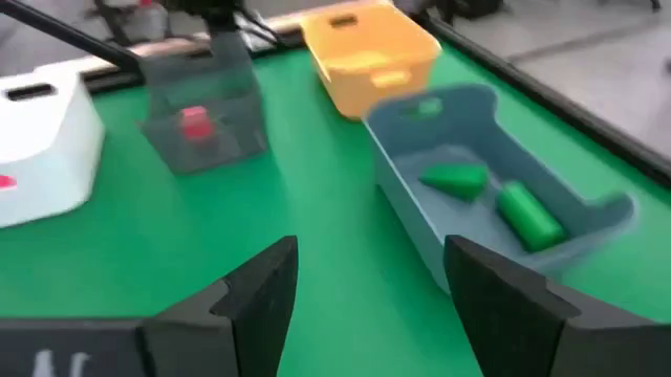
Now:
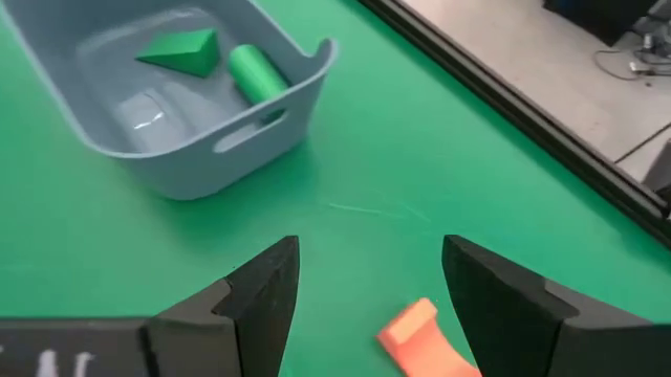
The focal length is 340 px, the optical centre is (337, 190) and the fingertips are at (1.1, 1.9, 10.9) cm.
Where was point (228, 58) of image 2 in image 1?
[488, 188]
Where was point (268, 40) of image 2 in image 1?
[539, 181]
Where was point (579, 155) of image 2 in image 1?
out of view
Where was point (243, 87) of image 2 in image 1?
[512, 217]
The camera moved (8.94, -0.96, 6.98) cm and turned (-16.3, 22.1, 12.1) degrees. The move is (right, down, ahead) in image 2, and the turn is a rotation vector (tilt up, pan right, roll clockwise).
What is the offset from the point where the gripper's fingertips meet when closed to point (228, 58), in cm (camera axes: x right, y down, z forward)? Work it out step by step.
In image 1: (488, 188)
Lens distortion: small
Without the rotation = (488, 188) rotated by (16.3, -22.1, -12.1) degrees = (338, 75)
Parallax in x = 338 − 228 = 110 px
Pixels from centre = 338 − 337 = 1 px
Depth = (focal length × move right − pixels from centre × move ahead) ÷ parallax = (340 × 8.94 − 1 × 6.98) ÷ 110 = (3039.6 − 6.98) ÷ 110 = 3032.62 ÷ 110 = 27.6 cm
Right of the camera = (x − centre x) × depth ÷ focal length = (228 − 337) × 27.6 ÷ 340 = -8.8 cm
Down from the camera = (y − centre y) × depth ÷ focal length = (58 − 190) × 27.6 ÷ 340 = -10.7 cm
From the fingertips = (right, down, depth) − fingertips = (-8.8, -10.7, 27.6) − (1.1, 1.9, 10.9) = (-9.9, -12.6, 16.7) cm
Is that point where the fingertips would close? no
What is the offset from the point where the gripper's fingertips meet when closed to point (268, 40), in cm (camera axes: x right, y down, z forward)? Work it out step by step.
In image 1: (539, 181)
Lens distortion: small
Without the rotation = (539, 181) rotated by (16.3, -22.1, -12.1) degrees = (380, 62)
Parallax in x = 380 − 268 = 112 px
Pixels from centre = 380 − 337 = 43 px
Depth = (focal length × move right − pixels from centre × move ahead) ÷ parallax = (340 × 8.94 − 43 × 6.98) ÷ 112 = (3039.6 − 300.14) ÷ 112 = 2739.46 ÷ 112 = 24.5 cm
Right of the camera = (x − centre x) × depth ÷ focal length = (268 − 337) × 24.5 ÷ 340 = -5.0 cm
Down from the camera = (y − centre y) × depth ÷ focal length = (40 − 190) × 24.5 ÷ 340 = -10.8 cm
From the fingertips = (right, down, depth) − fingertips = (-5.0, -10.8, 24.5) − (1.1, 1.9, 10.9) = (-6.1, -12.7, 13.6) cm
Is that point where the fingertips would close? no
